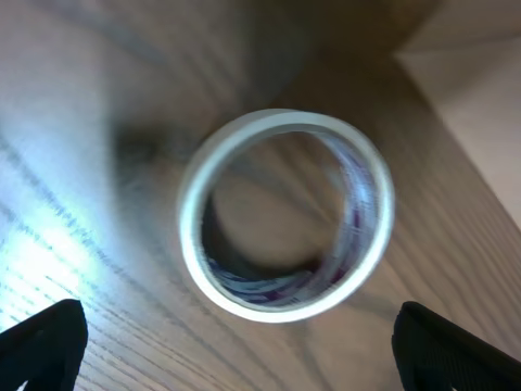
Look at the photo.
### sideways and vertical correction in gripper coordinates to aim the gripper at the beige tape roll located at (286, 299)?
To line the gripper up with the beige tape roll located at (286, 299) in its own frame, it should move 23mm to the right and 41mm down.

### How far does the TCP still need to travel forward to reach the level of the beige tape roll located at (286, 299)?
The approach-axis offset between the TCP and the beige tape roll located at (286, 299) is 53mm.

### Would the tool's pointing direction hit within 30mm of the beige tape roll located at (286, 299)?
no

